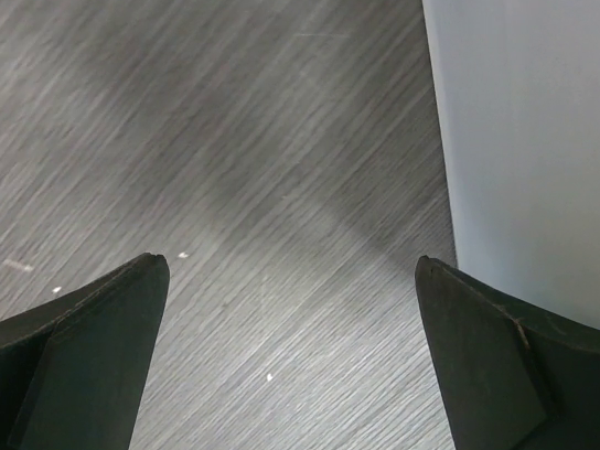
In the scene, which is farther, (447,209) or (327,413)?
(327,413)

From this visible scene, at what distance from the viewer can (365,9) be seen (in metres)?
0.16

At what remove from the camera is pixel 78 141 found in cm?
16.4

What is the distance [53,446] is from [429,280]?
10.7 cm

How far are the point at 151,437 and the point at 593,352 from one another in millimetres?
208

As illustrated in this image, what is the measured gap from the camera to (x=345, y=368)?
0.21 meters

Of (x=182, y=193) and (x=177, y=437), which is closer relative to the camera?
(x=182, y=193)

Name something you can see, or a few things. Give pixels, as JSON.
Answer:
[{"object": "bag wall", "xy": [548, 134]}]

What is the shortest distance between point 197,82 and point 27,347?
11.4cm

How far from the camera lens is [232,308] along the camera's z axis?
193 mm

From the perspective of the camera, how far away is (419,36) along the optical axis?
161 mm

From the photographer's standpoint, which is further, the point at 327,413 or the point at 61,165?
the point at 327,413

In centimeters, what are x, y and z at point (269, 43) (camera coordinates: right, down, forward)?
(-1.1, -6.7, 15.8)

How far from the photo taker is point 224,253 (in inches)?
7.26

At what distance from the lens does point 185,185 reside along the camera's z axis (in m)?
0.17

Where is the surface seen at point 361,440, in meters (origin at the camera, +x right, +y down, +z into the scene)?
(0.032, 0.111, 0.225)

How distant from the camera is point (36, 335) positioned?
0.08 m

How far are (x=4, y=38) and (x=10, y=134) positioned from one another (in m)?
0.03
